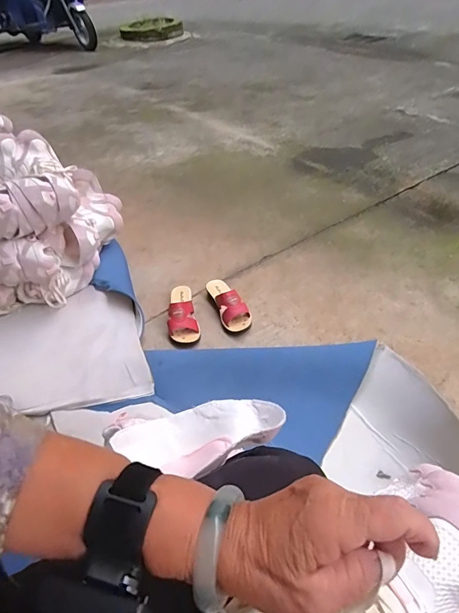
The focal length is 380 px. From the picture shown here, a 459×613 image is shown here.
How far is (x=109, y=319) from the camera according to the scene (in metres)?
1.095

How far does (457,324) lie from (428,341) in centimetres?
12.3

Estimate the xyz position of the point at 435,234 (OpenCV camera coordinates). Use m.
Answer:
(0.768, -0.266, 1.427)

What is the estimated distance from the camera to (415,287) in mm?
1203

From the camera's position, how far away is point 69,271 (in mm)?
1190

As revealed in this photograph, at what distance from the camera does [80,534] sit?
22.1 cm

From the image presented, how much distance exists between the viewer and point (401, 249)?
1355mm

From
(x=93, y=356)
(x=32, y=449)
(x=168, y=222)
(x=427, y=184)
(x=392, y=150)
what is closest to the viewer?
(x=32, y=449)

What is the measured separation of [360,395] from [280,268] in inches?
20.85

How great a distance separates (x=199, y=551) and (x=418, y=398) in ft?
2.482

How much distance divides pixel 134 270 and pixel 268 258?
0.466 m

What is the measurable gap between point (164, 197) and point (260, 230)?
0.505 m

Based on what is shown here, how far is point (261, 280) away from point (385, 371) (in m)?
0.503

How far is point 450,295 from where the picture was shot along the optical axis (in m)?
1.173

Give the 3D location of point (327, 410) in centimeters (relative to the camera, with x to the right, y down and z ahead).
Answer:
(22.6, 24.0, 88.8)

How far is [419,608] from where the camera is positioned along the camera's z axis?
0.813 feet

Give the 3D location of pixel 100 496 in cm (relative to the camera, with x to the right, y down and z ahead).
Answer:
(-7.6, 11.2, 22.5)

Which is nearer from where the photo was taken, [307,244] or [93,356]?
[93,356]

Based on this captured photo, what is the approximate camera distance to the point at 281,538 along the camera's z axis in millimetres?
203

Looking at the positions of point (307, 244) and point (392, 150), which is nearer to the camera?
point (307, 244)

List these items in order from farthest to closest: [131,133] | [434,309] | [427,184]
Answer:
[131,133] → [427,184] → [434,309]

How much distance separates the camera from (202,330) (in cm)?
110.9

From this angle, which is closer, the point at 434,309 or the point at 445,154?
the point at 434,309
